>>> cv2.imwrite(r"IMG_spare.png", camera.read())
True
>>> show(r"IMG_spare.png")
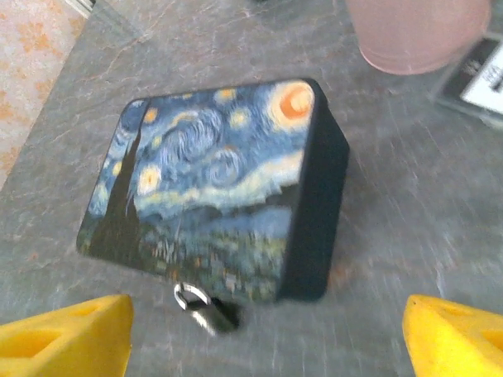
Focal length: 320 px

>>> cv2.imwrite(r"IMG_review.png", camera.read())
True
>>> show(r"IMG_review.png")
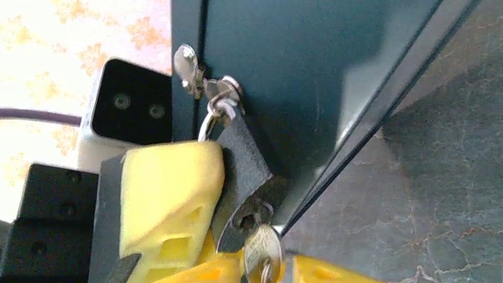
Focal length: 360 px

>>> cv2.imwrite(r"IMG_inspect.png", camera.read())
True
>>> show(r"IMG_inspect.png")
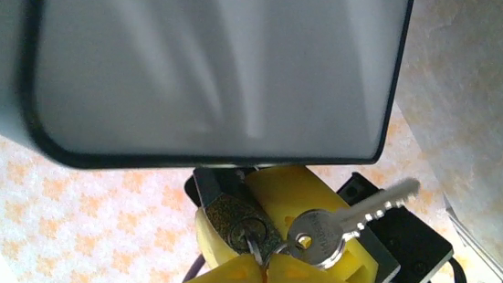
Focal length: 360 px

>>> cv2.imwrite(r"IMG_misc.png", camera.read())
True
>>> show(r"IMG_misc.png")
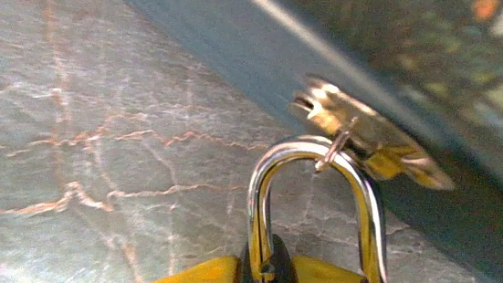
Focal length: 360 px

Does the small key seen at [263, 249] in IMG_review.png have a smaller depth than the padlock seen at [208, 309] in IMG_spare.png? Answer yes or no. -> yes
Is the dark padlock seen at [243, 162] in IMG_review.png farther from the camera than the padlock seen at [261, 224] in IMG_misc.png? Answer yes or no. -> yes
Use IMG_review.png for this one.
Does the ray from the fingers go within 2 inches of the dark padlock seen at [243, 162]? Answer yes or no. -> yes
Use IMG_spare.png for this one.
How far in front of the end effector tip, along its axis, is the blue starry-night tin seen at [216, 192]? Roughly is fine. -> ~4 inches
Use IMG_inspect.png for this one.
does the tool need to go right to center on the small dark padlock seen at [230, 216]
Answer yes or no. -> no
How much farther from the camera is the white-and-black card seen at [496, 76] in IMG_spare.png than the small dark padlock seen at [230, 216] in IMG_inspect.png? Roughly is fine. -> 4 inches
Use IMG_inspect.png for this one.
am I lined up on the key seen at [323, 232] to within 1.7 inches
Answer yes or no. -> yes
